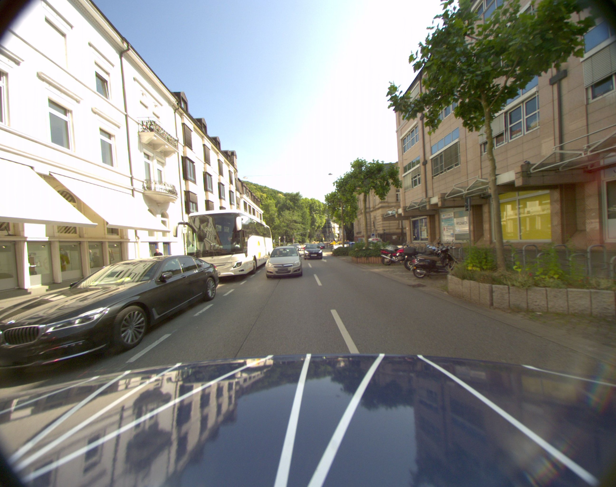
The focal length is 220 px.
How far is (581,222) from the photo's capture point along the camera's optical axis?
413 inches

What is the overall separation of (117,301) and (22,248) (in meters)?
9.13

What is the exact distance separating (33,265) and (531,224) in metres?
25.2

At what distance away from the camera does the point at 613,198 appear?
29.7 ft

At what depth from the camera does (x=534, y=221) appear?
41.5ft

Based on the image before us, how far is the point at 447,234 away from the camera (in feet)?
64.0

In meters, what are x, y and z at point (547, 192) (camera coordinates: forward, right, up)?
(10.92, 12.01, 2.70)

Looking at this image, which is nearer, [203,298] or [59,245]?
[203,298]

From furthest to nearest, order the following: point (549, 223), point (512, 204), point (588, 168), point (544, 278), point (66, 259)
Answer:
point (512, 204), point (549, 223), point (66, 259), point (588, 168), point (544, 278)

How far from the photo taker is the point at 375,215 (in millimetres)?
40629

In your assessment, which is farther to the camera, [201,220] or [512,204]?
[512,204]

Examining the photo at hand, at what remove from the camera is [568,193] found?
10679mm

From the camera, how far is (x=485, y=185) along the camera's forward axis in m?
12.2

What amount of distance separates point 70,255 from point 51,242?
5.52 ft

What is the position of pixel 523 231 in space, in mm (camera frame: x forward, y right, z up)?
(13321, 13228, 877)

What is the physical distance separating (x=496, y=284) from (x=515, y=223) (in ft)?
42.6

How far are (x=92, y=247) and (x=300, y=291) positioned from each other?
460 inches

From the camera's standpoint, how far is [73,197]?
33.9 feet

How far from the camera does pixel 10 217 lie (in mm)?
6287

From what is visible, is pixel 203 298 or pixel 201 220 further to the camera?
pixel 201 220

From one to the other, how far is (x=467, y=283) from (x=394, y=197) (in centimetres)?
3515

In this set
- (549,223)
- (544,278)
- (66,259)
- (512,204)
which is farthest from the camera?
(512,204)

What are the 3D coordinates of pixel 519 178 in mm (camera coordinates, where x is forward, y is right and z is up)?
(9407, 9166, 2917)
